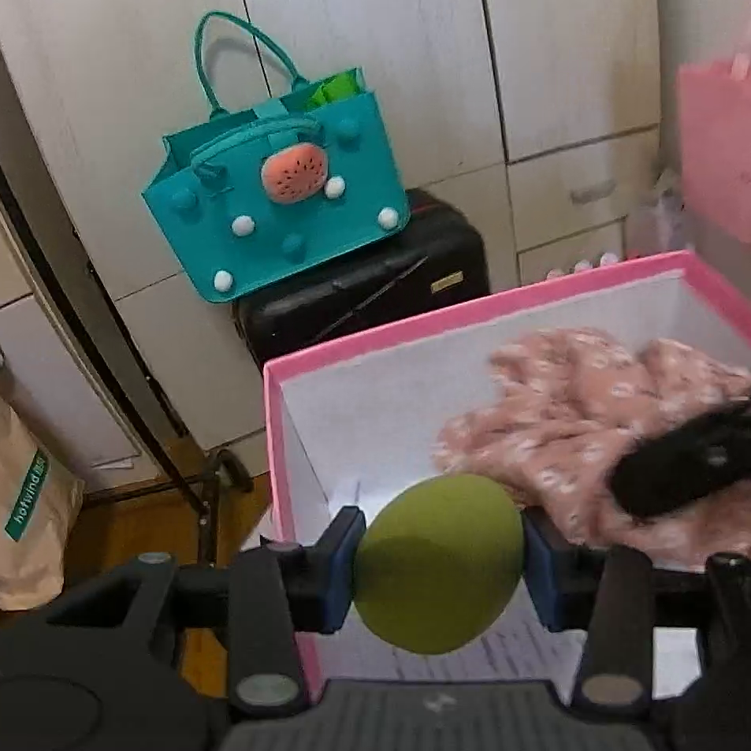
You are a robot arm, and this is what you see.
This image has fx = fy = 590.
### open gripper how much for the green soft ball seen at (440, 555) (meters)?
Looks like 0.039 meters.

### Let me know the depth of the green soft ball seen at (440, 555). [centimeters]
The camera is 12.9 centimeters from the green soft ball seen at (440, 555).

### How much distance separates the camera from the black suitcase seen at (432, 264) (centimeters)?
78.1 centimeters or so.

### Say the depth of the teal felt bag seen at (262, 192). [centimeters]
66.1 centimeters or so.

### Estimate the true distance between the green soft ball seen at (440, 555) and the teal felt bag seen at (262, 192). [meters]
~0.632 meters

